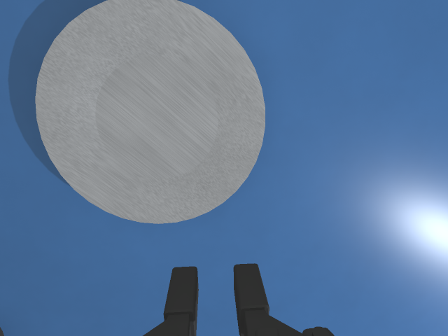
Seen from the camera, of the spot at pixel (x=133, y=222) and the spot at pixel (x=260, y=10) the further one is the spot at pixel (x=133, y=222).
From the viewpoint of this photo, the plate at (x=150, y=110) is 244 millimeters away.
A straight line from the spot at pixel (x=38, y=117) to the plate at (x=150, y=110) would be 93 millimeters long.
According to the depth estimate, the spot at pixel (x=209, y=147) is 259 millimeters from the camera.
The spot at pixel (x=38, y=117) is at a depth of 224 millimeters.
